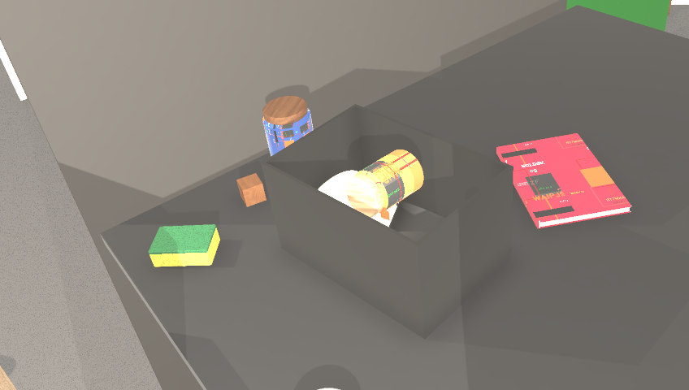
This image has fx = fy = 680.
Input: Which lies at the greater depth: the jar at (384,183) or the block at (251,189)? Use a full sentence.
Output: As for the jar at (384,183) and the block at (251,189), the farther away is the block.
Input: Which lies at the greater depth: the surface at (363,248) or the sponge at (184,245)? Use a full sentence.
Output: As for the surface at (363,248) and the sponge at (184,245), the farther away is the sponge at (184,245).
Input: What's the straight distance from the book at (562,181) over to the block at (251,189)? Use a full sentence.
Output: Going straight from the book at (562,181) to the block at (251,189) covers 52.7 cm.
